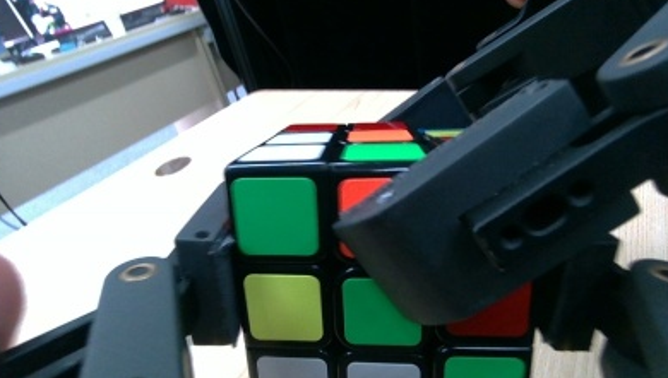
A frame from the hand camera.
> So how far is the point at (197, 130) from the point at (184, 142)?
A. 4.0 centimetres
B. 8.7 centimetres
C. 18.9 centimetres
A
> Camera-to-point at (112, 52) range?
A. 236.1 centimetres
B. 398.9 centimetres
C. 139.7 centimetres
C
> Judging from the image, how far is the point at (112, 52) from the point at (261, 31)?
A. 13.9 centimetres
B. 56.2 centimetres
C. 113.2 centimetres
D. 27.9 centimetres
B
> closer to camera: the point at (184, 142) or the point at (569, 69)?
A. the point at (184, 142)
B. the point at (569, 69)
B
